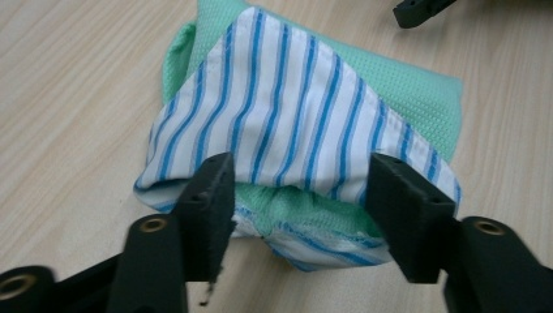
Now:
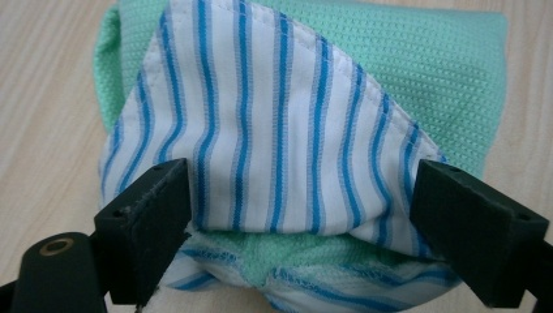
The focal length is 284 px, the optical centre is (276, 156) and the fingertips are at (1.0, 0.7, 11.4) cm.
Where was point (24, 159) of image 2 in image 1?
[83, 120]
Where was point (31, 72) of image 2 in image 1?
[104, 57]
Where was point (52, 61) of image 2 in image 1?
[122, 53]
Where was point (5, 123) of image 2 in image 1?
[74, 90]
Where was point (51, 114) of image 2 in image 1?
[113, 90]
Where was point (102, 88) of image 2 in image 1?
[167, 75]
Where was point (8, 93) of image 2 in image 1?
[81, 68]
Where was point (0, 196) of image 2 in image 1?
[58, 145]
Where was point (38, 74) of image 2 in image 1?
[109, 60]
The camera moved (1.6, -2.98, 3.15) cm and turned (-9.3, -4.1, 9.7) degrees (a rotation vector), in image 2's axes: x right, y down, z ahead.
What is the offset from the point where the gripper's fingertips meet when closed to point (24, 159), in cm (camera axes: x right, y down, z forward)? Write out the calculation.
In image 1: (83, 120)
Lens distortion: small
Without the rotation = (83, 120) rotated by (9.3, 4.1, -9.7) degrees = (100, 106)
Parallax in x = 100 - 24 = 76 px
Pixels from centre = 100 - 276 = -176 px
Depth = (focal length × move right - pixels from centre × move ahead) / parallax = (284 × 1.6 - (-176) × 3.15) / 76 = (454.4 - (-554.4)) / 76 = 1008.8 / 76 = 13.3 cm
Right of the camera ≈ -12.0 cm
Down from the camera ≈ 0.1 cm
From the fingertips = (right, down, depth) - fingertips = (-12.0, 0.1, 13.3) - (1.0, 0.7, 11.4) = (-13.0, -0.6, 1.9) cm
Between the fingers? no
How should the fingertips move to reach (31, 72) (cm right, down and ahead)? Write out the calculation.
In image 1: (104, 57)
Lens distortion: small
Without the rotation = (104, 57) rotated by (9.3, 4.1, -9.7) degrees = (103, 38)
Parallax in x = 103 - 31 = 72 px
Pixels from centre = 103 - 276 = -173 px
Depth = (focal length × move right - pixels from centre × move ahead) / parallax = (284 × 1.6 - (-173) × 3.15) / 72 = (454.4 - (-544.95)) / 72 = 999.35 / 72 = 13.9 cm
Right of the camera = (x - centre x) × depth / focal length = (31 - 276) × 13.9 / 284 = -12.0 cm
Down from the camera = (y - centre y) × depth / focal length = (72 - 156) × 13.9 / 284 = -4.1 cm
From the fingertips = (right, down, depth) - fingertips = (-12.0, -4.1, 13.9) - (1.0, 0.7, 11.4) = (-13.0, -4.8, 2.5) cm
Between the fingers? no
